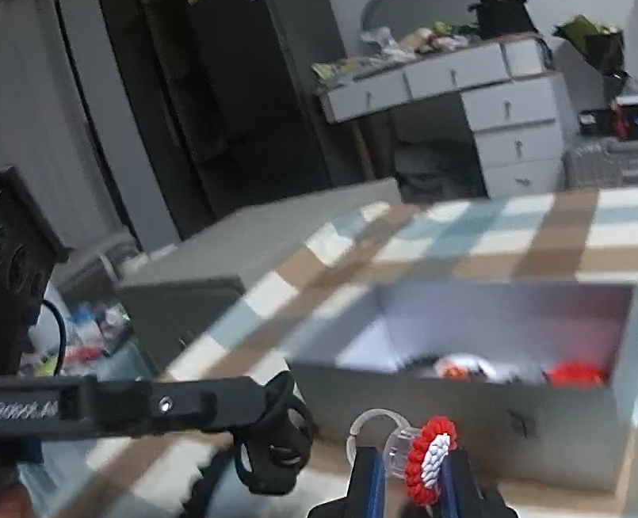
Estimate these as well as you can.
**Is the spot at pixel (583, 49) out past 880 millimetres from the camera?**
Yes

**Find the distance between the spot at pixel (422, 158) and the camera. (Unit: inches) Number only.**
82.9

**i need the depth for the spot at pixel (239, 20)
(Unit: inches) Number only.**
80.9

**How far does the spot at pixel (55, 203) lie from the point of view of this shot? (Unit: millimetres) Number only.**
3140

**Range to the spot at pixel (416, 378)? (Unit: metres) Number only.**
0.216

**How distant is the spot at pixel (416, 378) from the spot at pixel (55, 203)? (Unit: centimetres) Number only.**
355.2

